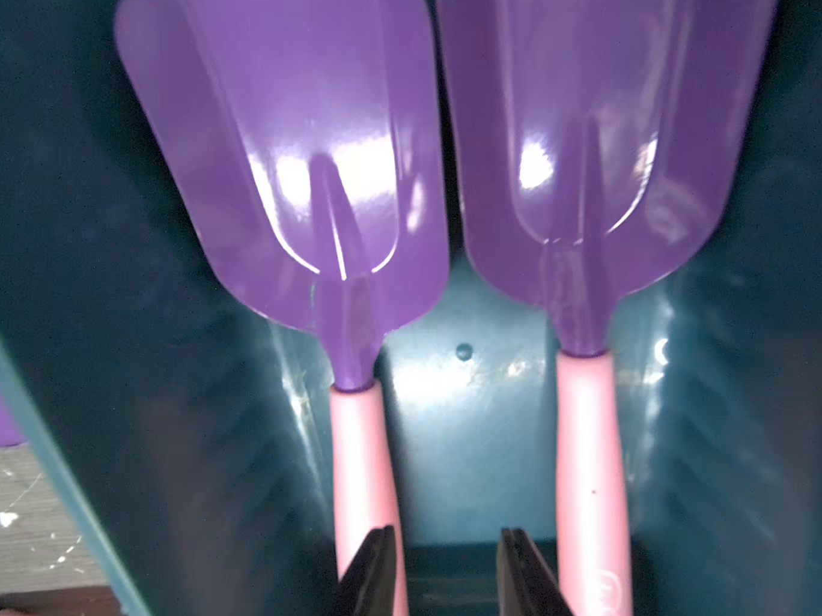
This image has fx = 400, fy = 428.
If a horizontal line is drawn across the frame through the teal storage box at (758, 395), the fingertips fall below it.
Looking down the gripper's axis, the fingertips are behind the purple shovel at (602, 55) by 0.04 meters.
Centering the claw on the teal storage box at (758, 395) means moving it 0.08 meters right and 0.02 meters up.
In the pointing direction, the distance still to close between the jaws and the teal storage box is 0.03 meters.
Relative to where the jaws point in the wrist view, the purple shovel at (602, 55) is 0.10 meters up.
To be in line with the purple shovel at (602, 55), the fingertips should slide 0.03 meters right.
